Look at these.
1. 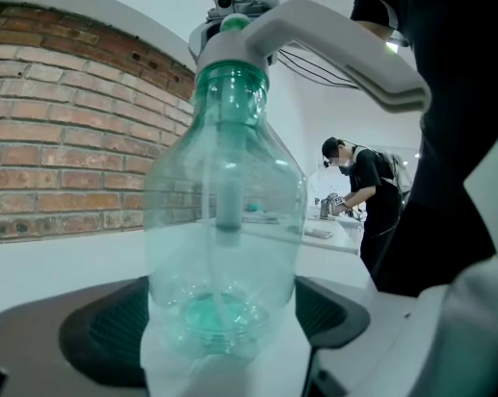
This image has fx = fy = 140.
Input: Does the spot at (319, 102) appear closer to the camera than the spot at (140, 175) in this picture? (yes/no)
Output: no
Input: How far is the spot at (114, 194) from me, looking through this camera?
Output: 320 millimeters
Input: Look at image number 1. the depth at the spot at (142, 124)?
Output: 386 millimeters
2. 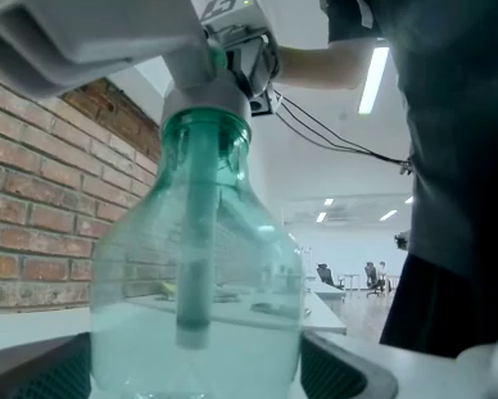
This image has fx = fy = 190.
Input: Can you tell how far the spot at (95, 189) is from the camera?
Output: 440 millimeters
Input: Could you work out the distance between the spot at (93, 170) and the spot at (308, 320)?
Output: 687 millimeters
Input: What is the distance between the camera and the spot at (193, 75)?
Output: 116 millimeters
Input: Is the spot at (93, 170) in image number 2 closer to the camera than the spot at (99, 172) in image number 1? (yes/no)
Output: no
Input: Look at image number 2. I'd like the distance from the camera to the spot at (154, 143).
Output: 746 millimeters
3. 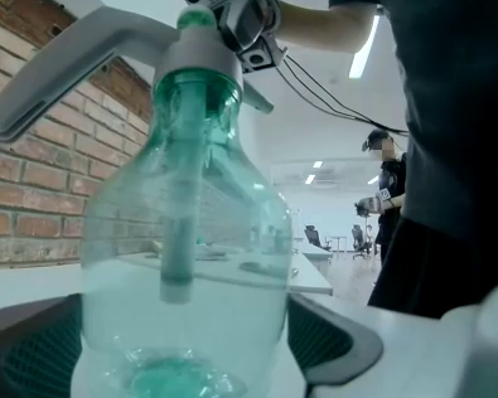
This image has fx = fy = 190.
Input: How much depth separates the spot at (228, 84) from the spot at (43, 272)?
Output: 115 millimeters
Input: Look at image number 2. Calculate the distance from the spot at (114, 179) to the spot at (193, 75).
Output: 547 millimeters
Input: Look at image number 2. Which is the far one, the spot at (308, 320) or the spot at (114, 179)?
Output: the spot at (114, 179)
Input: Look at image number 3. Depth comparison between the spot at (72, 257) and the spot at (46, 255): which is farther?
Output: the spot at (72, 257)
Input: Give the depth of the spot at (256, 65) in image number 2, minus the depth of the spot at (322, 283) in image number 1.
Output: 65 millimeters
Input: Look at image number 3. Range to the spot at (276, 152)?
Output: 3764 millimeters
